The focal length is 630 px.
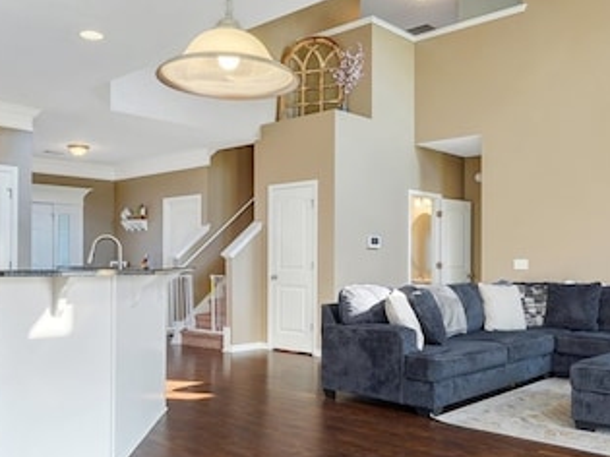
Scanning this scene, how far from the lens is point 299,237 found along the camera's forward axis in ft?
24.9

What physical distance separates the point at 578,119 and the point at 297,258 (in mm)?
3541

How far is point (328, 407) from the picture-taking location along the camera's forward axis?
15.6 feet

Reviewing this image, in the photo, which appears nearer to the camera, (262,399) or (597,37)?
(262,399)

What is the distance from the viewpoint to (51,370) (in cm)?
306

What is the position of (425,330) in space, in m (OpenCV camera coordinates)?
(0.99, 0.84, 5.09)

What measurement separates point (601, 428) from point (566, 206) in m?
3.45

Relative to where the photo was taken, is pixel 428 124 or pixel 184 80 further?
pixel 428 124

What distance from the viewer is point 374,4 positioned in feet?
33.3

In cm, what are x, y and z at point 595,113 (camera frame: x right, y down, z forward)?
(314, -124, 678)

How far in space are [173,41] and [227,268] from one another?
11.7 ft

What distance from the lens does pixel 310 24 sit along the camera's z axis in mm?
8821

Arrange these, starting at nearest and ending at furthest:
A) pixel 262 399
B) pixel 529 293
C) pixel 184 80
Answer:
pixel 184 80
pixel 262 399
pixel 529 293

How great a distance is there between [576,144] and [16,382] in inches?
241

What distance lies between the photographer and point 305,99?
326 inches

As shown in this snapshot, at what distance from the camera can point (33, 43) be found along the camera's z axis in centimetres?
479

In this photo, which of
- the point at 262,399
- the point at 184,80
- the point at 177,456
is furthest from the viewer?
the point at 262,399

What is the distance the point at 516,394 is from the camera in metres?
5.12

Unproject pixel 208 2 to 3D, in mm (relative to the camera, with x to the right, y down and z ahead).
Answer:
(-620, -1446, 4099)

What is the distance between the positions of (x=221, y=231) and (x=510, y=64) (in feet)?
14.8

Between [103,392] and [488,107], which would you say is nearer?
[103,392]

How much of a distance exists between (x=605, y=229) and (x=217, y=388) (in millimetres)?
4386

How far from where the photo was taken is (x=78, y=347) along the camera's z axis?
10.4ft
